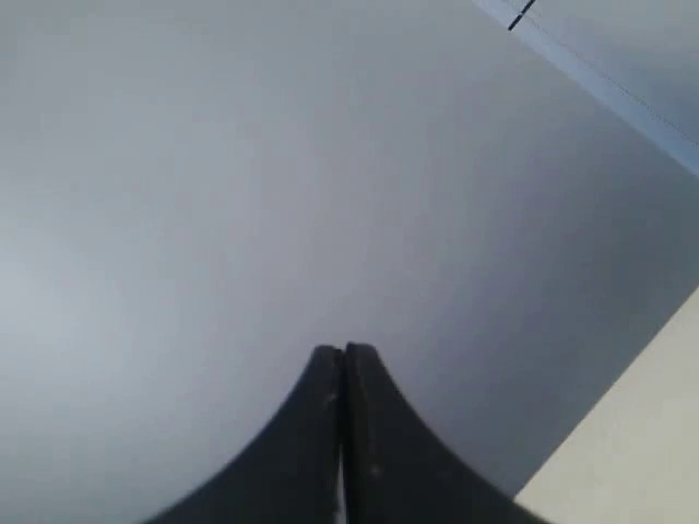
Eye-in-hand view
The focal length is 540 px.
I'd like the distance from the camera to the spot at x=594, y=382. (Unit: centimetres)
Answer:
88.5 cm
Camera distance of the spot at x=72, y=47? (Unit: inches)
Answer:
35.0 in
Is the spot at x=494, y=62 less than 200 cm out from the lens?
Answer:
Yes
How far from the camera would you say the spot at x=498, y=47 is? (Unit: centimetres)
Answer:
88.0 cm
